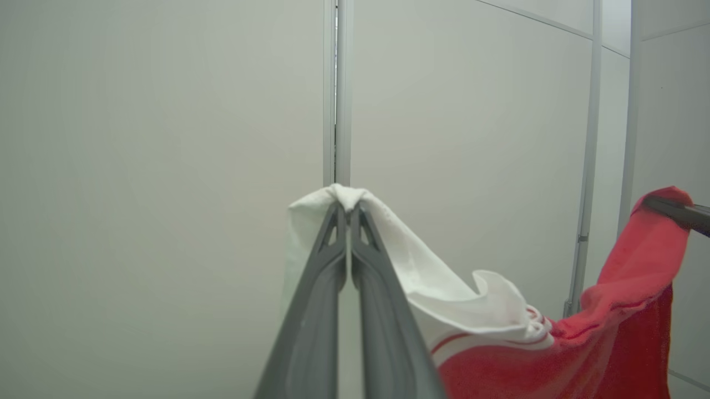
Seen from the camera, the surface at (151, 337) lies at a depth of 540 mm.
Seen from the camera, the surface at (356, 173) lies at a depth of 637 mm.
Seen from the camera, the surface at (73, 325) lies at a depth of 485 mm.
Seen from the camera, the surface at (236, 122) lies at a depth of 572 mm.
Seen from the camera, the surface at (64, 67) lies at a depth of 451 mm.
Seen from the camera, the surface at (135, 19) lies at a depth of 488 mm.
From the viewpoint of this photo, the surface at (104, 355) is 509 mm away.
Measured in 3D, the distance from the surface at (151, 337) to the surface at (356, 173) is 551 mm.
